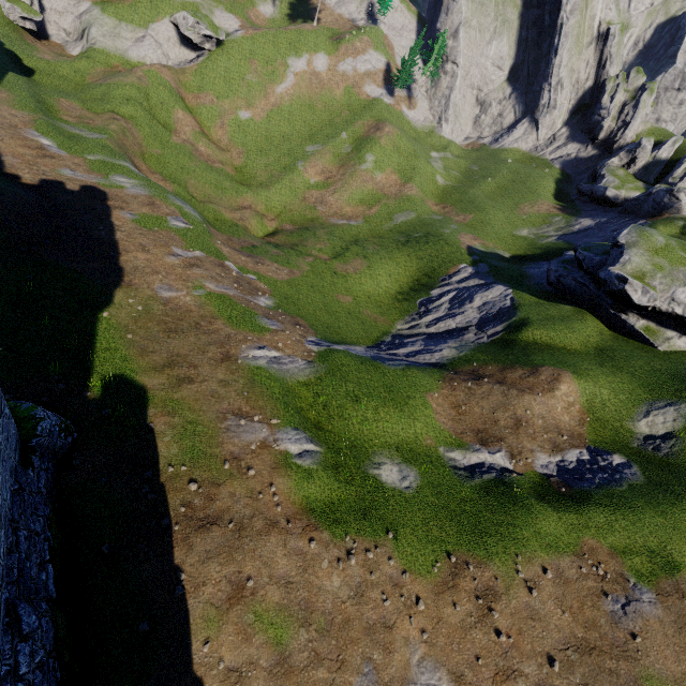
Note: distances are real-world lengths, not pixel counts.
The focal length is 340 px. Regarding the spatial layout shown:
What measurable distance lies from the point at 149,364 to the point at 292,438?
8.33 m

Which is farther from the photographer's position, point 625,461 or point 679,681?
point 625,461

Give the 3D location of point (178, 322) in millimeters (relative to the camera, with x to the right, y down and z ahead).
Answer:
(-10186, -1294, 21234)

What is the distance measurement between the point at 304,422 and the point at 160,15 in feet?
216

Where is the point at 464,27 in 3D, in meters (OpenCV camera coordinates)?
(22.13, -57.43, 62.41)

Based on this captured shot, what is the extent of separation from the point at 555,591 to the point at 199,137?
2329 inches

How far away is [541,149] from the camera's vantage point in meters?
64.0

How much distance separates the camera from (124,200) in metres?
28.4

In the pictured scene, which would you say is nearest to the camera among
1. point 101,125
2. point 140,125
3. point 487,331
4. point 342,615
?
point 342,615

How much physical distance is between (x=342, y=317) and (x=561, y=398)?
62.0 ft

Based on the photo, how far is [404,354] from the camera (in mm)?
29484

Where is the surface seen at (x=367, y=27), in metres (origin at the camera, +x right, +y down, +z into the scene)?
(4.53, -59.25, 64.38)

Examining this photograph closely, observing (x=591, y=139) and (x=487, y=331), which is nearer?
(x=487, y=331)

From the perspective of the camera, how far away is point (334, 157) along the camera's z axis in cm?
5456

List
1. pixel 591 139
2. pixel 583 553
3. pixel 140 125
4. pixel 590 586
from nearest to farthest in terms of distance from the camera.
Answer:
pixel 590 586 → pixel 583 553 → pixel 140 125 → pixel 591 139

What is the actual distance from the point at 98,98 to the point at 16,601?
5309cm

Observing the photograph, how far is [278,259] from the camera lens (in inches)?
1441

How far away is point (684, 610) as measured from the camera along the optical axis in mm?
14336

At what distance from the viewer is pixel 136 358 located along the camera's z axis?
58.3 ft

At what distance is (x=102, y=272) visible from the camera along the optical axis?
70.9 ft

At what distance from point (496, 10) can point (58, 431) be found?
92.0m

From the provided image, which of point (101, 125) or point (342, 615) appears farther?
point (101, 125)

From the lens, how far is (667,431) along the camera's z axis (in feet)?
71.0
